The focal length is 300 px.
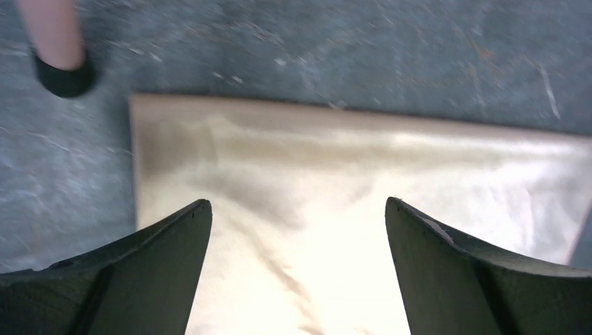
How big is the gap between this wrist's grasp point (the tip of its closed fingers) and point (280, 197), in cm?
4.6

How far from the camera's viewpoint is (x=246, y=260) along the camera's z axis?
196 millimetres

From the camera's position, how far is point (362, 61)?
0.191 m

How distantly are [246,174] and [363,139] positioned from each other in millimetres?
84

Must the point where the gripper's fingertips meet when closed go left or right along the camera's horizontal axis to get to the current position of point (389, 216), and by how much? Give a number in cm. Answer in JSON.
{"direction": "right", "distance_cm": 4.3}

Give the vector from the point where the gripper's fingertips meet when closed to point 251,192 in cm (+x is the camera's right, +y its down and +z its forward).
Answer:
(-2.8, -0.4, 3.5)

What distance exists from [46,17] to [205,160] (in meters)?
0.091

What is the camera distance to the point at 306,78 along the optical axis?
0.585 ft

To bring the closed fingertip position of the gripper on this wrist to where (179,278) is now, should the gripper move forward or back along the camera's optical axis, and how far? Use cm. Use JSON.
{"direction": "back", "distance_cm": 4.1}

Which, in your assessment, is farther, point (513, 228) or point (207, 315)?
point (513, 228)

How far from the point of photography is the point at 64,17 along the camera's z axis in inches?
3.60

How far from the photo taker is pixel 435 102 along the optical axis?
22.5 cm

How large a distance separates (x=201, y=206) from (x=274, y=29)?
10.2 centimetres

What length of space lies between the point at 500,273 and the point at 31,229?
0.623ft

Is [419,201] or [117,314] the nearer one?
[117,314]

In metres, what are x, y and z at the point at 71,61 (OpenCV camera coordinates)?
(-0.084, -0.039, 0.109)

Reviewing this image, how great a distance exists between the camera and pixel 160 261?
95mm

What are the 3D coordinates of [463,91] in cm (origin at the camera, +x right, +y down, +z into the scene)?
(12.7, -6.1, 23.4)

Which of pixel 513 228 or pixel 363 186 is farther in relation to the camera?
pixel 513 228

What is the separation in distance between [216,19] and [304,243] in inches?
5.82

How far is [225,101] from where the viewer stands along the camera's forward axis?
0.537 ft

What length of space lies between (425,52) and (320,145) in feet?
0.329

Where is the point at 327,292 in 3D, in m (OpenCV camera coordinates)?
(0.020, 0.096, 0.233)

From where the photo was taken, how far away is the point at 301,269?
0.710 feet

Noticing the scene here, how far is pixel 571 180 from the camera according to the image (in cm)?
34.2

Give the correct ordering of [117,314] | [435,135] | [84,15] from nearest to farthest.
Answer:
[117,314]
[84,15]
[435,135]

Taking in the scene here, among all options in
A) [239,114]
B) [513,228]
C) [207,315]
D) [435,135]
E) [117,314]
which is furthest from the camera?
[513,228]
